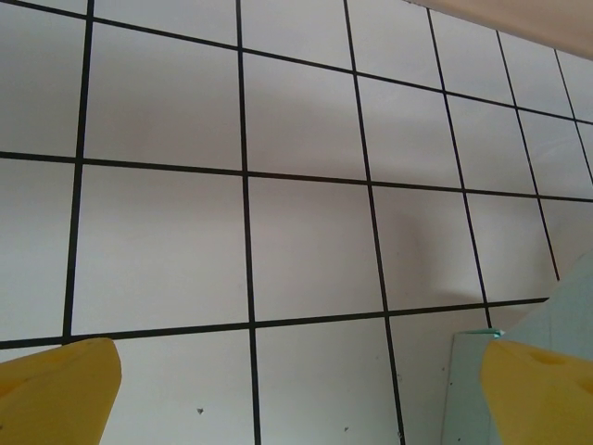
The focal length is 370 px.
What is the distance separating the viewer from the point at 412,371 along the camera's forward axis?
26.0cm

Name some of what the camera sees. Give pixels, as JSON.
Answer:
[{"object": "box", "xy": [564, 320]}]

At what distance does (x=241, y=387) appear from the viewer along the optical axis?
0.215 meters

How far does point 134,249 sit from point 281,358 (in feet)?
0.360

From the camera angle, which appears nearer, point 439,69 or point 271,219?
point 271,219

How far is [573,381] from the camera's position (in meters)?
0.070

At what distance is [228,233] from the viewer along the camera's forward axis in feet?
0.773

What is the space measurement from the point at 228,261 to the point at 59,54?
165 mm

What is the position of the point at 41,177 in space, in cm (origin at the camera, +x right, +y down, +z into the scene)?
(-14.2, -2.6, 20.3)

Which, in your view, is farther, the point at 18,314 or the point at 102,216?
the point at 102,216

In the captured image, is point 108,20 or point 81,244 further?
point 108,20

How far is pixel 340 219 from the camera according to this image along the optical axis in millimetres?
270

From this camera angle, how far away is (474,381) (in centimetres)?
25.1

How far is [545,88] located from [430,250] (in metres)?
0.281

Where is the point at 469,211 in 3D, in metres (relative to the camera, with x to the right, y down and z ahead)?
(0.154, -0.011, 0.322)

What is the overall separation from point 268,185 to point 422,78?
0.199m

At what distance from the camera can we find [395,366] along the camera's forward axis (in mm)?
256

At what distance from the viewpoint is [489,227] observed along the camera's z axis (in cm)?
32.7
